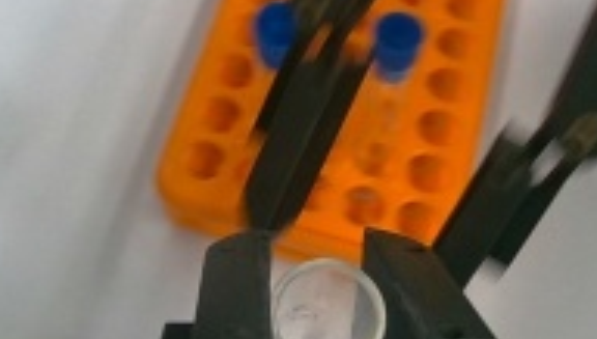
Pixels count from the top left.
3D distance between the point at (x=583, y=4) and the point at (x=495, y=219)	0.314m
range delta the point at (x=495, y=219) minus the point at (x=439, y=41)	-0.195m
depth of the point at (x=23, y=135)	0.325m
